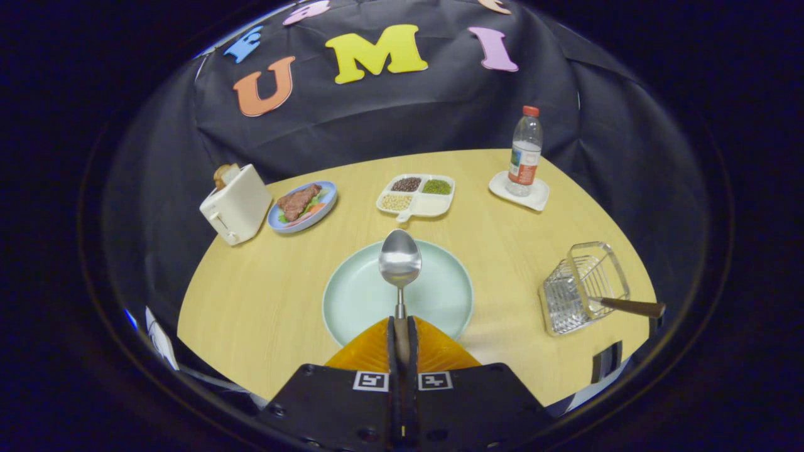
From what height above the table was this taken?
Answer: 26 cm
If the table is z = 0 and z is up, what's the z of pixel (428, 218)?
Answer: 0 cm
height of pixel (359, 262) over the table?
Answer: 2 cm
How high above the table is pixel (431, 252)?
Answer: 2 cm
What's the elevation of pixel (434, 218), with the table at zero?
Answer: 0 cm
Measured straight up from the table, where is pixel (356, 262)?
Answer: 2 cm
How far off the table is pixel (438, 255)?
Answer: 2 cm
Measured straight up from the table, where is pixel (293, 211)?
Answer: 3 cm
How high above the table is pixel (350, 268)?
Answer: 2 cm
